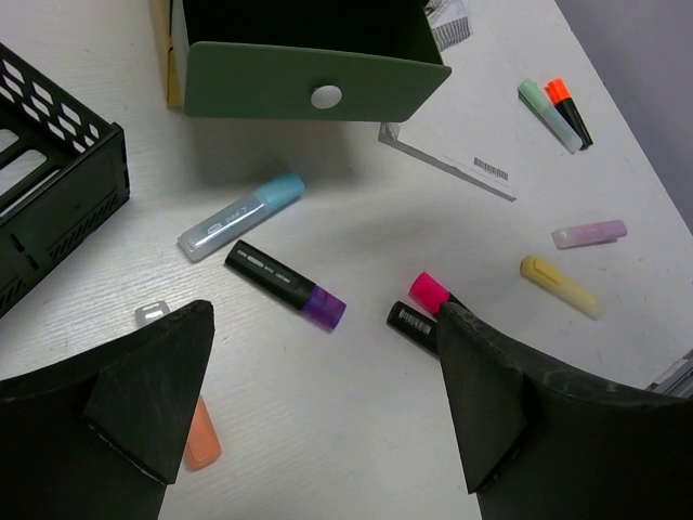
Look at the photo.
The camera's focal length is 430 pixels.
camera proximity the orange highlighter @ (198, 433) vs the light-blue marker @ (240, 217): orange highlighter
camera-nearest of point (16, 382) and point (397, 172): point (16, 382)
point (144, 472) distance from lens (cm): 9.8
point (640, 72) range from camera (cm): 67.1
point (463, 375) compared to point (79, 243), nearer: point (463, 375)
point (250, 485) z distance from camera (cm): 30.1
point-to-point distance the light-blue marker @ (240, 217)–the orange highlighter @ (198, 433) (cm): 16.5
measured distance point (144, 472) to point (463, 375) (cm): 8.4
